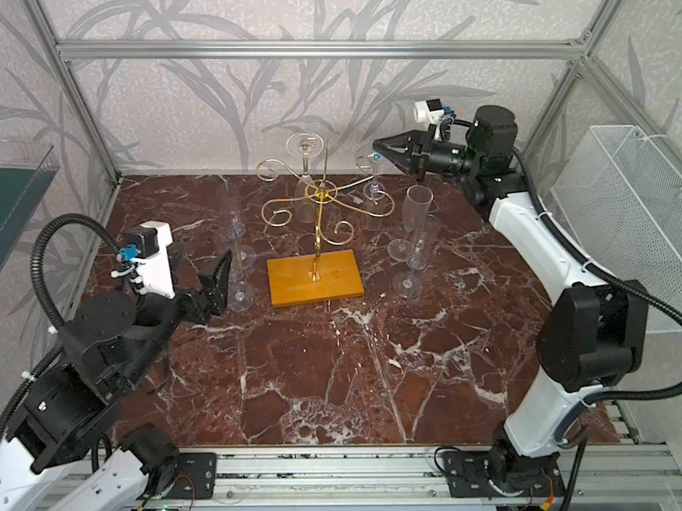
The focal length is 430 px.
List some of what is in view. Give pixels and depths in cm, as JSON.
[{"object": "back centre clear wine glass", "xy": [304, 145], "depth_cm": 81.2}, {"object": "aluminium frame crossbar", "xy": [544, 48], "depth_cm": 96.0}]
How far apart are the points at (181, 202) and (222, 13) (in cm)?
50.3
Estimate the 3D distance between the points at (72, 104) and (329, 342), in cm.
84.2
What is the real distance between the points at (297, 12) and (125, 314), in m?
0.757
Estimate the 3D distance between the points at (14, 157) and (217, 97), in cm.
46.9
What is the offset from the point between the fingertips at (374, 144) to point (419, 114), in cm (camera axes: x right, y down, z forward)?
8.0, -5.4, -0.8
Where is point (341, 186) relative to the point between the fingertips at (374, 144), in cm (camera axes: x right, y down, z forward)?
-6.1, 7.7, 0.1
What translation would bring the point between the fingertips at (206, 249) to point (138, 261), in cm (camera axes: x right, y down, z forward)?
-5.2, 0.2, -12.5
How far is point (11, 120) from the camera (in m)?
0.854
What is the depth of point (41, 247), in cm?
39.0
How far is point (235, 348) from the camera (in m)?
0.906
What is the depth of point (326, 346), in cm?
90.8
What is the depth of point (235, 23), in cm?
93.9
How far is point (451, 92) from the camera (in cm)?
108.0
